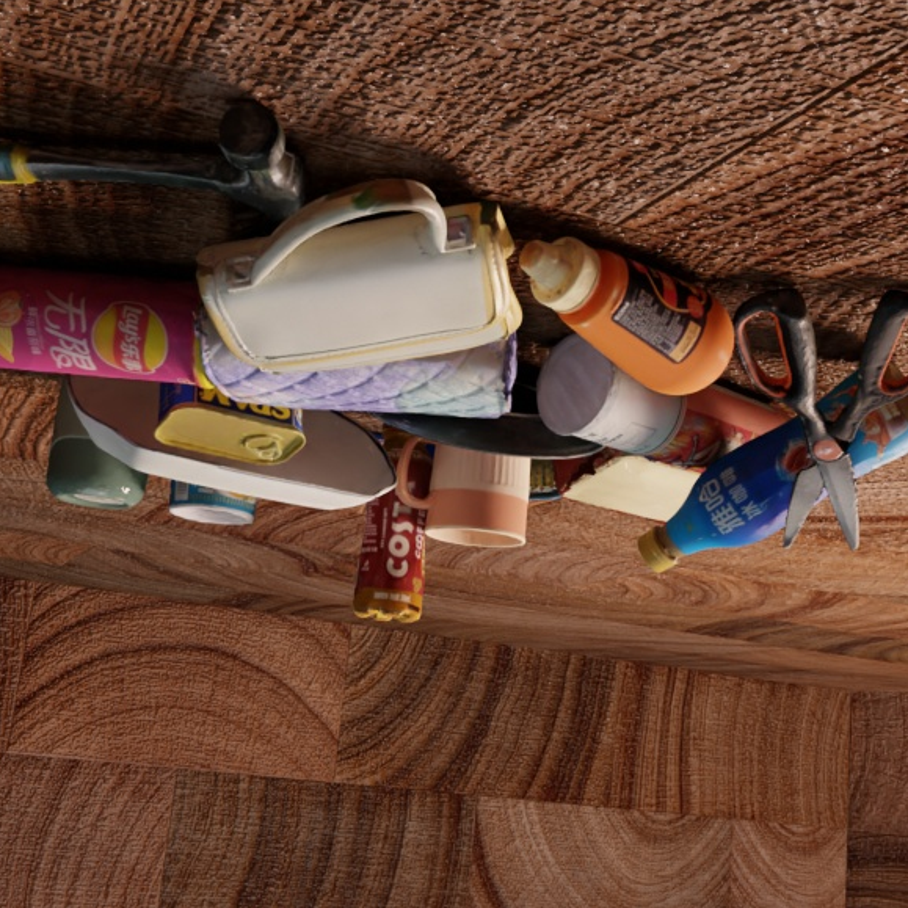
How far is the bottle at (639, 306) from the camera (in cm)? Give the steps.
Opposite edges: (524, 244), (724, 371)
Actual size across the view ≈ 13.6 cm
Size in pixels = √((724 - 524)² + (371 - 244)²) = 237 px
Focal length ≈ 1440 px
Distance = focal length × actual size / size in pixels = 1440 × 13.6 / 237 = 82.6 cm
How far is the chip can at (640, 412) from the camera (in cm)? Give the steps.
Opposite edges: (547, 358), (764, 433)
Actual size across the view ≈ 16.4 cm
Size in pixels = √((764 - 547)² + (433 - 358)²) = 230 px
Distance = focal length × actual size / size in pixels = 1440 × 16.4 / 230 = 102.7 cm
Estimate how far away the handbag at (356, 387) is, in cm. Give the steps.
Opposite edges: (199, 352), (515, 379)
Actual size across the view ≈ 20.2 cm
Size in pixels = √((515 - 199)² + (379 - 352)²) = 317 px
Distance = focal length × actual size / size in pixels = 1440 × 20.2 / 317 = 91.8 cm
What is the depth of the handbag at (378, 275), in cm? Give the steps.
Opposite edges: (198, 290), (514, 246)
Actual size across the view ≈ 16.8 cm
Size in pixels = √((514 - 198)² + (290 - 246)²) = 319 px
Distance = focal length × actual size / size in pixels = 1440 × 16.8 / 319 = 75.8 cm
